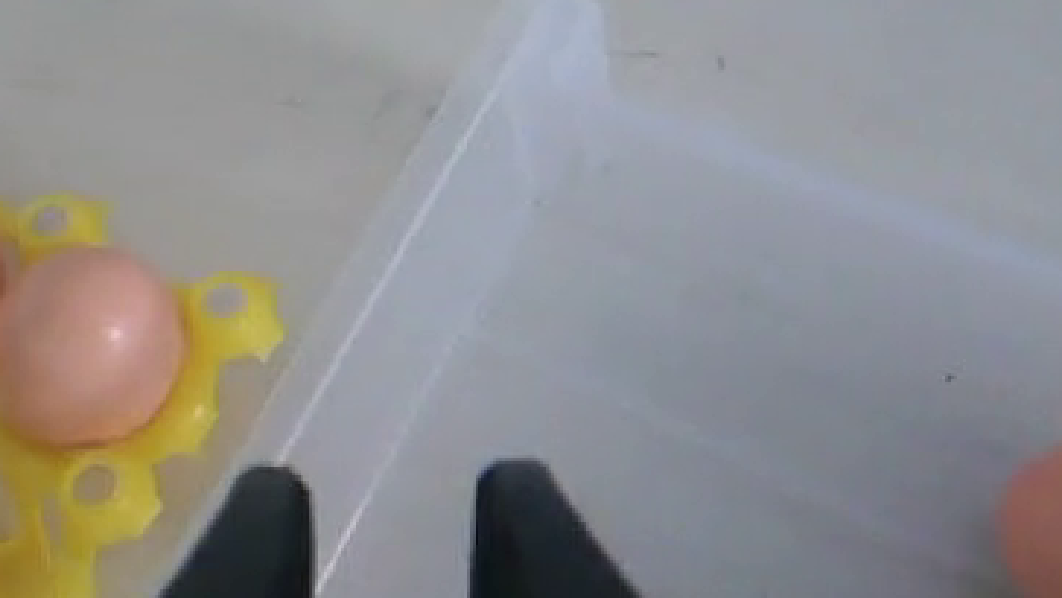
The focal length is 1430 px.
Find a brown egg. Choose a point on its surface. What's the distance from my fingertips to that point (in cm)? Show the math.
Where the fingertips would meet: pixel (394, 567), depth ≈ 12.0 cm
Brown egg: pixel (86, 342), depth ≈ 30.9 cm
Ahead = object depth - fingertip depth = 30.9 - 12.0 = 18.9 cm
Right of the fingertips ≈ -6.7 cm
Down from the fingertips ≈ 0.2 cm
Distance = √(ahead² + right² + down²) = √(18.9² + (-6.7)² + 0.2²) = 20.1 cm
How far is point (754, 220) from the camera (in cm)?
34.9
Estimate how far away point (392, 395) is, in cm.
32.9
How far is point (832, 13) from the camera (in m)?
0.372
